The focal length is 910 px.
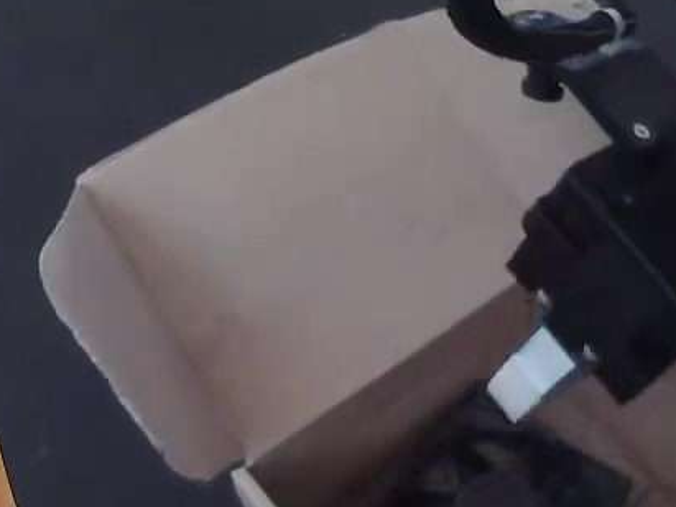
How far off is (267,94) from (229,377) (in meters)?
0.12

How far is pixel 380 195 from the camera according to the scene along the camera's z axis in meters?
0.37

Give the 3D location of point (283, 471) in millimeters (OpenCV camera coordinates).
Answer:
(-22, 88, 359)

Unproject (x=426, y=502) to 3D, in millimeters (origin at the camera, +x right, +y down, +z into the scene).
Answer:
(39, 108, 385)

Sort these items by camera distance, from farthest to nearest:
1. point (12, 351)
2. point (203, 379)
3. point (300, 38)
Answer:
point (300, 38) > point (12, 351) > point (203, 379)

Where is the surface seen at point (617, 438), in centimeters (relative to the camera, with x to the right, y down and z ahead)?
(13.6, 8.9, 41.9)

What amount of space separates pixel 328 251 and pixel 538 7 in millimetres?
134

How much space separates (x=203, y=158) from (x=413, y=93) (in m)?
0.10

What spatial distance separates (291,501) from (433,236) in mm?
128

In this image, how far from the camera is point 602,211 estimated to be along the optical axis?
0.25 meters

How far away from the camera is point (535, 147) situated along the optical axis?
0.38 meters

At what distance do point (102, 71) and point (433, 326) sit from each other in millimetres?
395

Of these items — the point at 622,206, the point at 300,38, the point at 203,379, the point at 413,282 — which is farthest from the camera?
the point at 300,38

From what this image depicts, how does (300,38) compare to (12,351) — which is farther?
(300,38)

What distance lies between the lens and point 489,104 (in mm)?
385

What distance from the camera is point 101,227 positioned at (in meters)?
0.33

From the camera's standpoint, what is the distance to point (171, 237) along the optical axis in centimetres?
34.8

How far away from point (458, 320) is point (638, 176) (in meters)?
0.14

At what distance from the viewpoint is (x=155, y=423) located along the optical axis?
27.0 centimetres

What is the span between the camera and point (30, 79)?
0.66 meters

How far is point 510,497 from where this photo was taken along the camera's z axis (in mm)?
357

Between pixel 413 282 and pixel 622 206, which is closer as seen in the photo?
pixel 622 206
